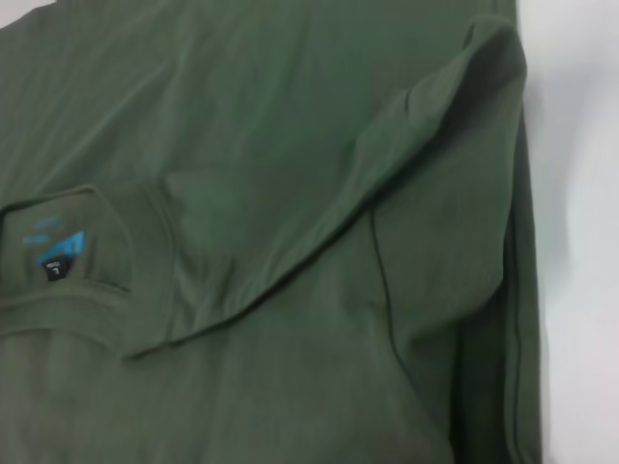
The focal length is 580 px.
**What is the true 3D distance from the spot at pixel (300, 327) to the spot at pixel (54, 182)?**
About 9.3 in apart.

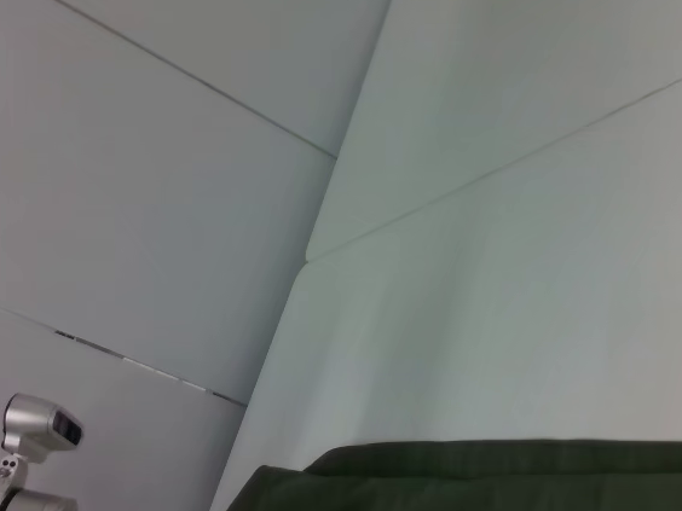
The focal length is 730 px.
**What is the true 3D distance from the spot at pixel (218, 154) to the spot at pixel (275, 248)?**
About 6.2 in apart.

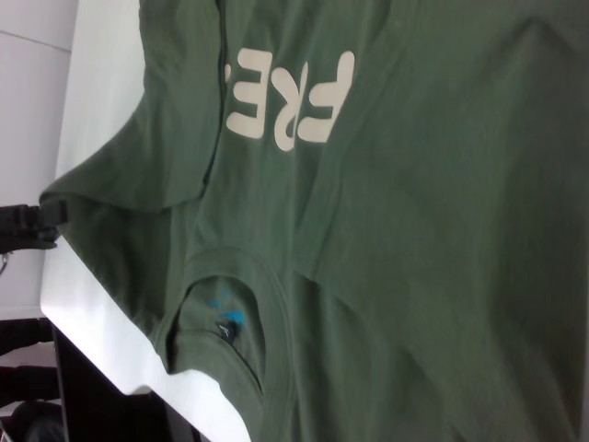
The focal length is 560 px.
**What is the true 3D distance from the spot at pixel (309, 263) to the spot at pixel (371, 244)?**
About 1.8 in apart.

